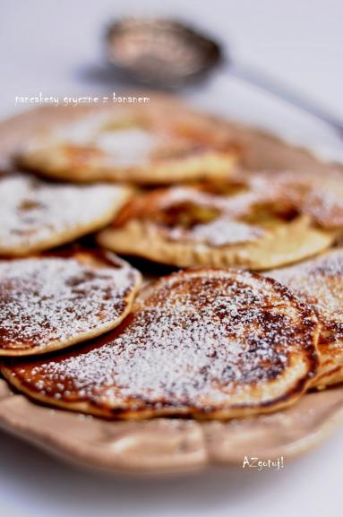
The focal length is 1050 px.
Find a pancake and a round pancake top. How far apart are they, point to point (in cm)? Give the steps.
Pancake: at (213, 228), depth ≈ 43.6 cm
Round pancake top: at (188, 349), depth ≈ 36.5 cm
Difference in the image plane ≈ 4.6 cm
Depth difference = 43.6 - 36.5 = 7.1 cm
Total distance = √(difference in the image plane² + depth difference²) = √(4.6² + 7.1²) = 8.5 cm
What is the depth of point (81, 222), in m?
0.437
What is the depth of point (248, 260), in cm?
41.4
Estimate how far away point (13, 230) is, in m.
0.435
